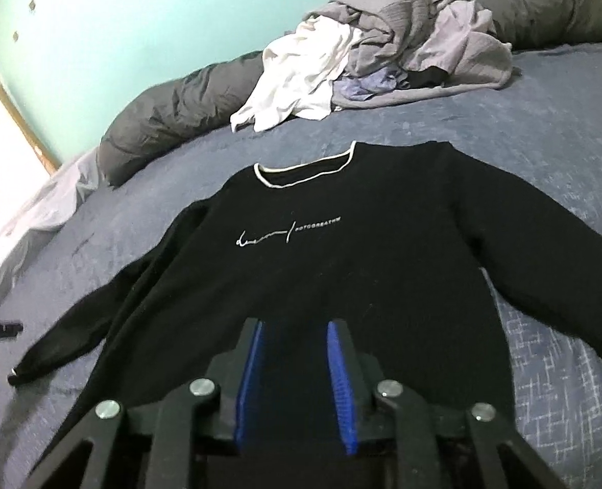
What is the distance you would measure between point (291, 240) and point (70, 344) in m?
0.376

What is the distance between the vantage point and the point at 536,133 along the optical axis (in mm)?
309

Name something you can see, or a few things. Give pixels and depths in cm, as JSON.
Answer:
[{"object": "dark duvet", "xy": [174, 113], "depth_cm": 88.3}, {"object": "black sweater", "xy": [347, 256], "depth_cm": 28.0}]

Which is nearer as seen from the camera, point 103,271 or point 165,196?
point 103,271

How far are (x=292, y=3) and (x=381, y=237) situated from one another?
41.65 inches

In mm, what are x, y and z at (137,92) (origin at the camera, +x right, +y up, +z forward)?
(-770, 728, 1214)

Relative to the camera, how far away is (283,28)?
3.134 ft

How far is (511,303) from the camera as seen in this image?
18.6cm

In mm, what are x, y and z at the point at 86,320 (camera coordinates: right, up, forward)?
(-323, -114, 382)

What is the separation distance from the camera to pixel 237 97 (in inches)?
32.19

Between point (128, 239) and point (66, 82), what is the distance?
1464 mm

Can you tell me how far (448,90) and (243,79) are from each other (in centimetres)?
57.8

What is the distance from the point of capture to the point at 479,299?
0.186 m

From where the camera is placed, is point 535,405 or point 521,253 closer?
point 535,405

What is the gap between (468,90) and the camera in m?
0.471

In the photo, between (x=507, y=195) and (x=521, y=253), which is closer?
(x=521, y=253)

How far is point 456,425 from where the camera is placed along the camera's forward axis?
6.4 centimetres

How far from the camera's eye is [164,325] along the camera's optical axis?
0.310 meters
